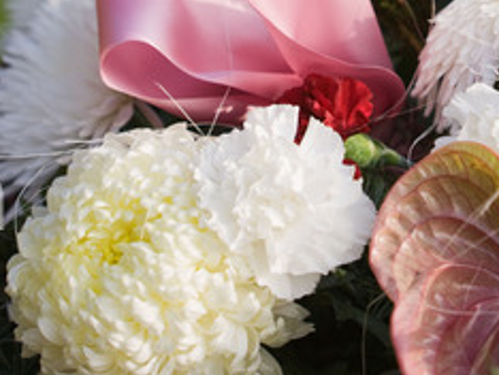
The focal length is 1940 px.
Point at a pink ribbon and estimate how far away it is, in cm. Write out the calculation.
Location: (237, 28)
Edge pixels: (99, 26), (378, 28)
Apparent size = sqrt((378 - 99)**2 + (28 - 26)**2) = 279 px
Real size ~ 13.0 cm
Distance = focal length * real size / apparent size = 1940 * 13.0 / 279 = 90.4 cm
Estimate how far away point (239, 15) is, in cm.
91.9
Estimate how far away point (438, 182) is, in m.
0.82
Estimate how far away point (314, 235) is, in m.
0.81
